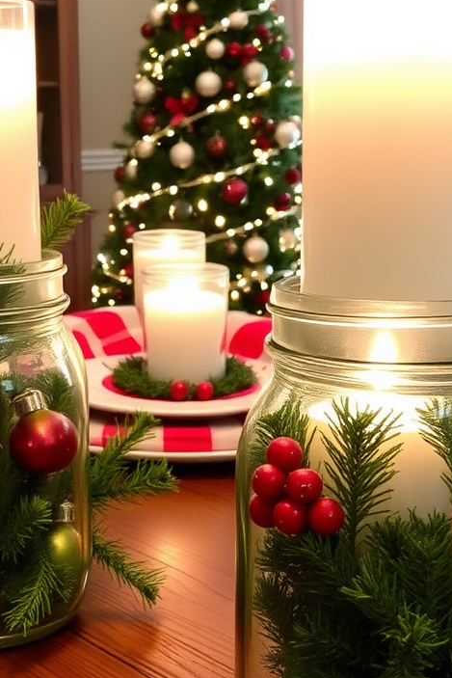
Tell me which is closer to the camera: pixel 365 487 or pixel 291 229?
pixel 365 487

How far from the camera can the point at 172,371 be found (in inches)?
35.7

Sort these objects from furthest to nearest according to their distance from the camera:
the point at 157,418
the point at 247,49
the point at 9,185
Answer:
the point at 247,49, the point at 157,418, the point at 9,185

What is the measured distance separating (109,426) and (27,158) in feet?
1.15

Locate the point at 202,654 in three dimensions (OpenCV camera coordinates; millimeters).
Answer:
(-11, 152, 505)

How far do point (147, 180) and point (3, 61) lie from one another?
7.96 ft

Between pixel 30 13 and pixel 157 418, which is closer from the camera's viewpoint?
pixel 30 13

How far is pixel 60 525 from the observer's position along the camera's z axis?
50cm

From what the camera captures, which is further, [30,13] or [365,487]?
[30,13]

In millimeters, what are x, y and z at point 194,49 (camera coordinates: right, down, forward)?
(-87, -786, 2820)

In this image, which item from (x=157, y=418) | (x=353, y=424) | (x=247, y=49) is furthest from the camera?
(x=247, y=49)

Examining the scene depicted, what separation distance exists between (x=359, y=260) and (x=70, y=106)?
3.62m

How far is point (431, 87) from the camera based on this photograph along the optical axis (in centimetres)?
35

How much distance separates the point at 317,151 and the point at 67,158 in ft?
11.9

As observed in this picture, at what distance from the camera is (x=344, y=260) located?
1.21 feet

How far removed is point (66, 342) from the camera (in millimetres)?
520

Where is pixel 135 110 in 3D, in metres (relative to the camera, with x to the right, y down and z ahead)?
(-0.27, -0.67, 3.03)

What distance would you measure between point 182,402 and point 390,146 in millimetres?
516

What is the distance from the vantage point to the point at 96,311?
1026 mm

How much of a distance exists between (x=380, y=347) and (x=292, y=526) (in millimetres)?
66

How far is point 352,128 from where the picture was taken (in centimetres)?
36

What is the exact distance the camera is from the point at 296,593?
0.37m

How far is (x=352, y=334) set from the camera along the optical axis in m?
0.35
